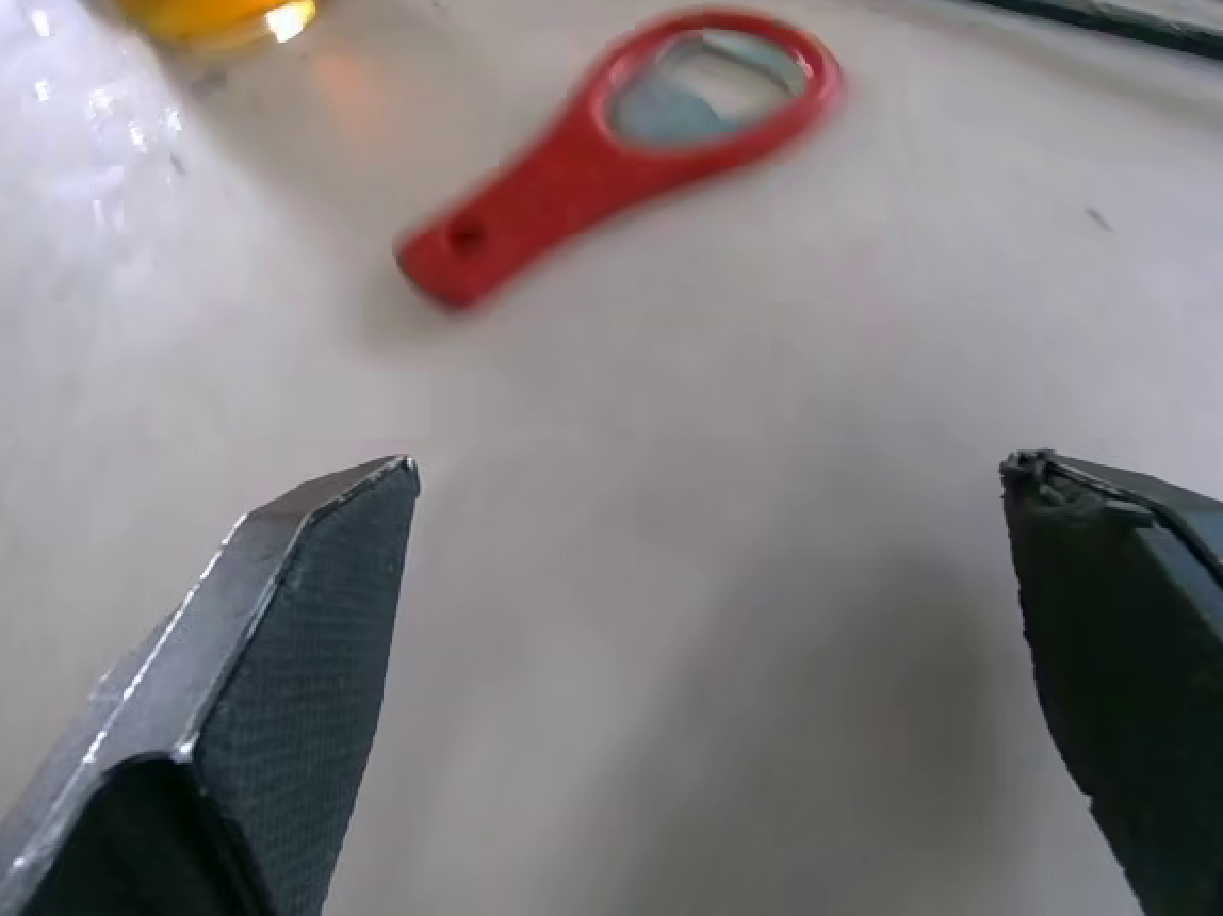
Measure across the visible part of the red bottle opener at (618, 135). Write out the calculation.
Real size ≈ 8.8 cm
Opposite edges: (399, 245), (812, 38)
Apparent size = √((812 - 399)² + (245 - 38)²) = 462 px
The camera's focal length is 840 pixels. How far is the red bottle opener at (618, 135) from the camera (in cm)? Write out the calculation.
Distance from the camera = focal length · real size / apparent size = 840 · 8.8 / 462 = 16.0 cm
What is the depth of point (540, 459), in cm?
12.1
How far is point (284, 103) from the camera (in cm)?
19.2
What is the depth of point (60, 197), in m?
0.184
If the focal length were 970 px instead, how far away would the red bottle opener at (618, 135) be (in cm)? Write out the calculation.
Distance from the camera = focal length · real size / apparent size = 970 · 8.8 / 462 = 18.5 cm
